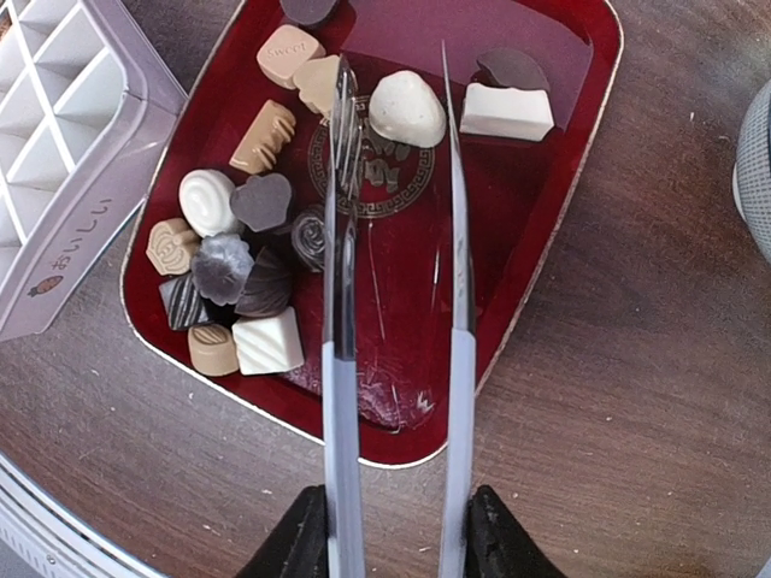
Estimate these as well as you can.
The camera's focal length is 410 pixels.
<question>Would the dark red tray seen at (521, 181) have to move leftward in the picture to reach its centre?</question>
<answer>Yes</answer>
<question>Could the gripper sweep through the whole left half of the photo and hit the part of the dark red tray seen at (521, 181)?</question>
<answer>No</answer>
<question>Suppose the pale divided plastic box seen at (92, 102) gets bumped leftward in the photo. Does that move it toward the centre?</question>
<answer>No</answer>
